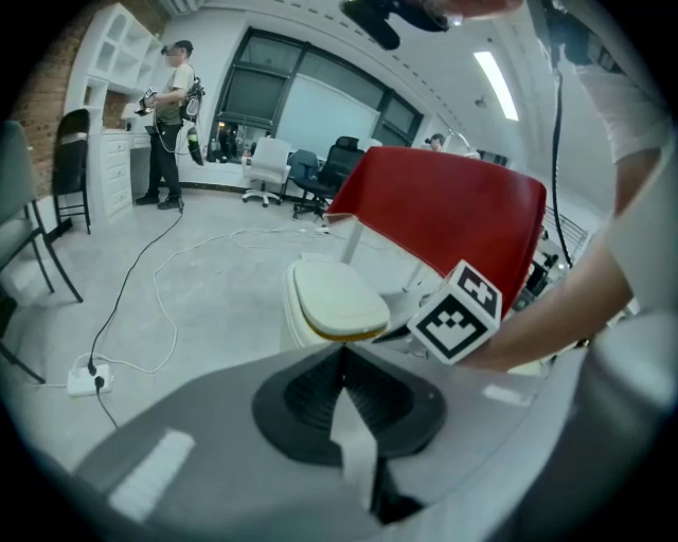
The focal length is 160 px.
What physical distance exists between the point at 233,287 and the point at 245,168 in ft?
5.346

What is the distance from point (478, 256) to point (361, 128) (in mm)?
3229

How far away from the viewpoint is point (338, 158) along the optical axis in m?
1.794

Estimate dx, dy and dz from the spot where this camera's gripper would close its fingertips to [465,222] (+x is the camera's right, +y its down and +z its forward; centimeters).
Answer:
(24.7, -13.7, 16.3)

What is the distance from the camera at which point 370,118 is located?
2.296 meters

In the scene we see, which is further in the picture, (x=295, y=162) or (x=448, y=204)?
(x=295, y=162)

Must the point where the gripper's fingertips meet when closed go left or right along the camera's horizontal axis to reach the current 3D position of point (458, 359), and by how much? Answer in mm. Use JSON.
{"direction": "right", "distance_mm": 101}

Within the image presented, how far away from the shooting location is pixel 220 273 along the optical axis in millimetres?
747

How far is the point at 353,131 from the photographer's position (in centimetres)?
235.5

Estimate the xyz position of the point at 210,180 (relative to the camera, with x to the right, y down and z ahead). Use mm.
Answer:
(-1799, -1149, 1688)

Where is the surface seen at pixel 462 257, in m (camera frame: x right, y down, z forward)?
(0.249, -0.012, 0.281)

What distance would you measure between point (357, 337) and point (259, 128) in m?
2.904

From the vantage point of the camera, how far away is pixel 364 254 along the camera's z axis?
5.088 feet

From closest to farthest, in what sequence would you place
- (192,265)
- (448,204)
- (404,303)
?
1. (448,204)
2. (192,265)
3. (404,303)

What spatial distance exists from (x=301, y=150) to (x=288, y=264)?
1936mm

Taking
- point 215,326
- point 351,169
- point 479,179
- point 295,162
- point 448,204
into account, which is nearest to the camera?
point 479,179

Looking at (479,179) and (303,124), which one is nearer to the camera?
(479,179)

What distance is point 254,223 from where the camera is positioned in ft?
4.416

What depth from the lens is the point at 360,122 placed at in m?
2.293

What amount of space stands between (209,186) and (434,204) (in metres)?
2.645

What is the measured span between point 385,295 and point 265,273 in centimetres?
80.4

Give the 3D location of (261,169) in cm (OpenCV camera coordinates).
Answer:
(-103.3, -121.7, 177.1)

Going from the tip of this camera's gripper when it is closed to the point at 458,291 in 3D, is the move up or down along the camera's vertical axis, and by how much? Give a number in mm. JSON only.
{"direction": "up", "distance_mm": 30}

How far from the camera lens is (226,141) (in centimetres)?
170.0

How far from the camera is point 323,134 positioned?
87.28 inches

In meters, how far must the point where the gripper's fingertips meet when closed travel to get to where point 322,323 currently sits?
0.176

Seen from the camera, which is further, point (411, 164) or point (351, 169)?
point (351, 169)
